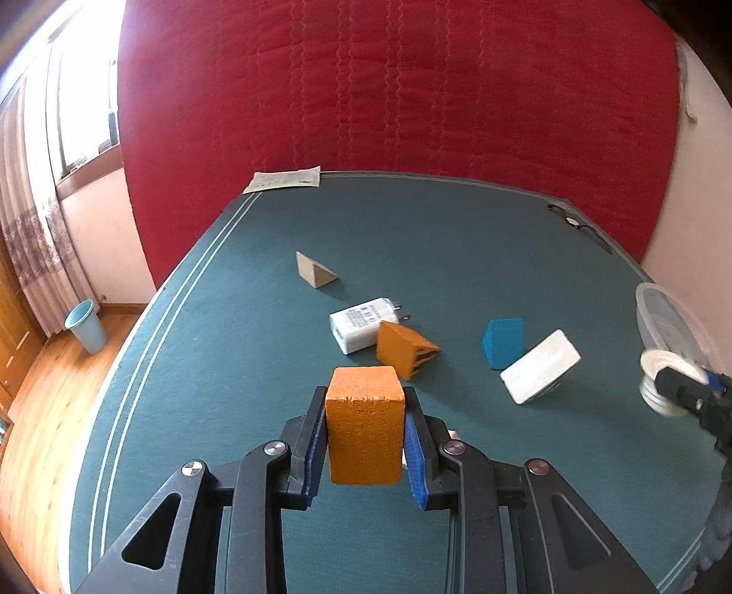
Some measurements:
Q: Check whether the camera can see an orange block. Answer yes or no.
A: Yes
